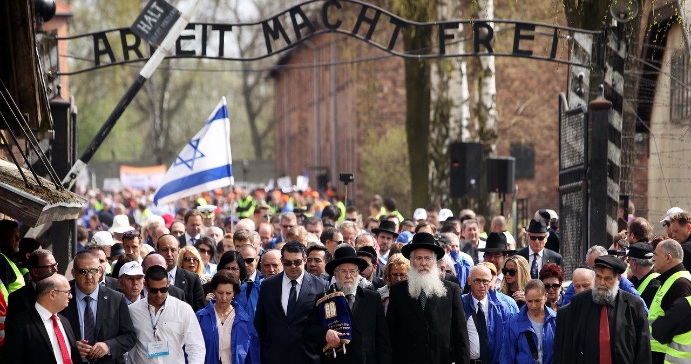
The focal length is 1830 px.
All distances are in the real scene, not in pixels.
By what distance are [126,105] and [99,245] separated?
331 cm

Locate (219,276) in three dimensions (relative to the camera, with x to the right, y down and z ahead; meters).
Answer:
(-1.08, 0.82, 15.78)

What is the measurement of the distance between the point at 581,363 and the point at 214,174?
1481cm

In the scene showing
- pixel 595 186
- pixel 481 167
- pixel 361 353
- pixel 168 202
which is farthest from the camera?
pixel 481 167

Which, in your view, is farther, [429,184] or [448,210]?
[429,184]

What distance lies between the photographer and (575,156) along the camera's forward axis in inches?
882

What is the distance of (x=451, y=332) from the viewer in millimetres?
15070

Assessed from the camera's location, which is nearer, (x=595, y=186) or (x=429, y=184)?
(x=595, y=186)

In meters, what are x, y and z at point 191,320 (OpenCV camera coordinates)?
(-1.27, 1.14, 15.05)

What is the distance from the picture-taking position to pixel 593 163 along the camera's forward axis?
2109 cm

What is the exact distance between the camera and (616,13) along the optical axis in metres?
21.5

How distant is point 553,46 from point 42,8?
6.50 metres

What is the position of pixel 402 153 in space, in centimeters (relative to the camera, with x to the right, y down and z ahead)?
(186, -92, 5931)

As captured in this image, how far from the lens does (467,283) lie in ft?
61.3

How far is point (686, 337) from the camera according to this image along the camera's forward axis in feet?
49.1

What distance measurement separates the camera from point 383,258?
891 inches

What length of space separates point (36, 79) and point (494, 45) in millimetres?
22347

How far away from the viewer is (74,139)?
24.5 meters

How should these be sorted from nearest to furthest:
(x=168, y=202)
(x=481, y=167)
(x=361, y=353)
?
(x=361, y=353)
(x=168, y=202)
(x=481, y=167)

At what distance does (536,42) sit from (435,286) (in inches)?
1922

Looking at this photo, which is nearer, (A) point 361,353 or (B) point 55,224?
(A) point 361,353

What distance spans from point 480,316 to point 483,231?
647 inches

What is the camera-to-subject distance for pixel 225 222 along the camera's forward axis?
3481 centimetres
